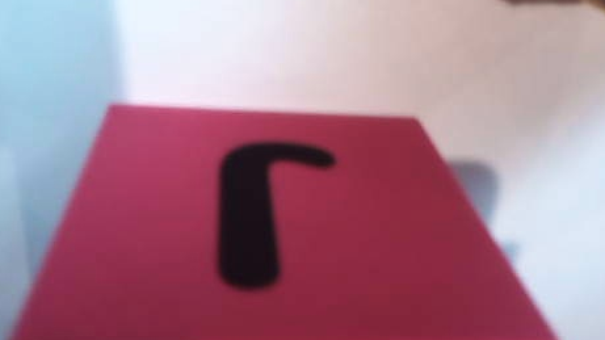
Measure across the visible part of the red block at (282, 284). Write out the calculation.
Actual span ~ 4.9 cm
Edges: (36, 284), (519, 284)
Span in the image = 519 - 36 = 483 px
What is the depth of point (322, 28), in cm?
8.8
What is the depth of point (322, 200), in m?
0.073
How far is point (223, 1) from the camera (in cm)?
8.5
